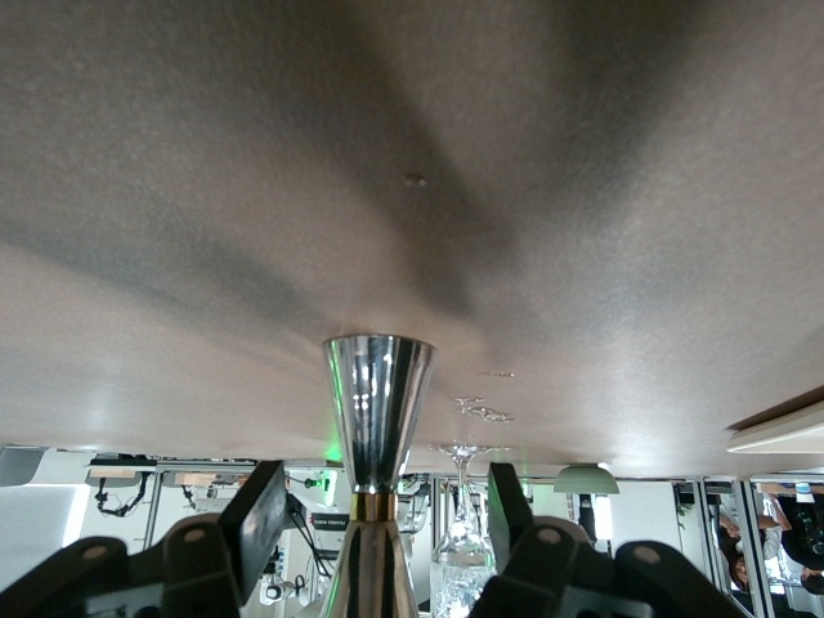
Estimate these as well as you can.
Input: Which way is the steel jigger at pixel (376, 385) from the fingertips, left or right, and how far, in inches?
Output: 0.1 in left
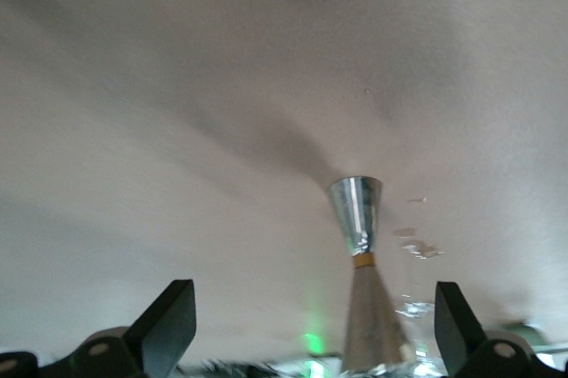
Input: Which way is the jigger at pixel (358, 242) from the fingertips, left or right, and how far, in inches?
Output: 0.9 in right
